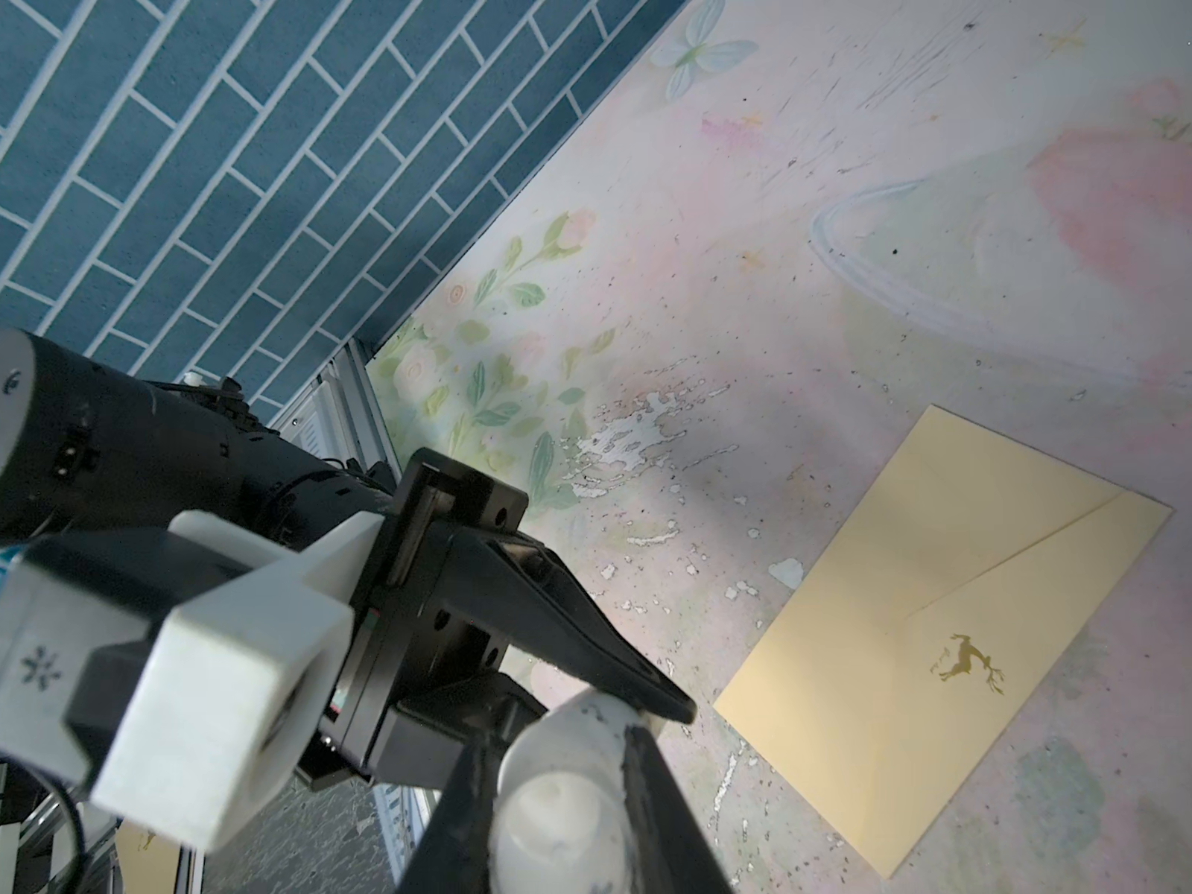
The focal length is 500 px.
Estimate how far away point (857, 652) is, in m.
0.294
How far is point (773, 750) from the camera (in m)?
0.301
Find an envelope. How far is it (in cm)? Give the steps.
Location: (985, 544)
Edge pixels: (796, 789), (1051, 458)
Size in pixels = sqrt((1051 - 796)^2 + (789 - 458)^2) = 418 px
True size: about 22.3 cm
Depth = focal length * true size / size in pixels = 500 * 22.3 / 418 = 26.7 cm
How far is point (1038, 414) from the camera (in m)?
0.284
